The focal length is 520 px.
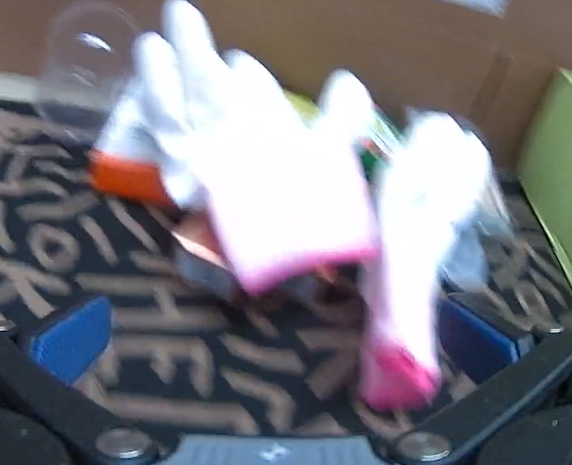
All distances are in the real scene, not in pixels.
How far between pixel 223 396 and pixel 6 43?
0.27m

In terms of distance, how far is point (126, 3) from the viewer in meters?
0.28

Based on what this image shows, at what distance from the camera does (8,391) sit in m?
0.07

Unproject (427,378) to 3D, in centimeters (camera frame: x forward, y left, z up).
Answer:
(19.0, -5.5, -5.8)

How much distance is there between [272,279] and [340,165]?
0.06m

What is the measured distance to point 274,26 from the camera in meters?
0.30

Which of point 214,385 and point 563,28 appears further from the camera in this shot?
point 563,28

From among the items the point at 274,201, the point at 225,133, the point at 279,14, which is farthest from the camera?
the point at 279,14

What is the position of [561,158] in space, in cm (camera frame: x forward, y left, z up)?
(31.6, -19.0, 4.7)

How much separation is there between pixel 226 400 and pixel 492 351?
114 millimetres

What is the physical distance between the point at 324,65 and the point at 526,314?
197 mm

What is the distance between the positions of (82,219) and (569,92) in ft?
1.03

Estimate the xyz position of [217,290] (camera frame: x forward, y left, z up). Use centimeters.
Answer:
(22.0, 2.9, -2.5)

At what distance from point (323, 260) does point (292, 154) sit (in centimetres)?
4.9

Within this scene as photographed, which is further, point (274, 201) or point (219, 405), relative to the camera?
point (274, 201)

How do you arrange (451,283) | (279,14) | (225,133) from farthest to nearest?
1. (279,14)
2. (451,283)
3. (225,133)

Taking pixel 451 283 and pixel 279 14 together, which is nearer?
pixel 451 283

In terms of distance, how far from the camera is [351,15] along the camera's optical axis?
29.5 cm

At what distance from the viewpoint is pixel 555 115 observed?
1.061 ft

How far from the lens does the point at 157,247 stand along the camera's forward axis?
0.23 metres

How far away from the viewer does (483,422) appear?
65 mm

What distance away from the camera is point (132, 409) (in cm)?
17.4

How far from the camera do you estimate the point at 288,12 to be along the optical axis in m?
0.29
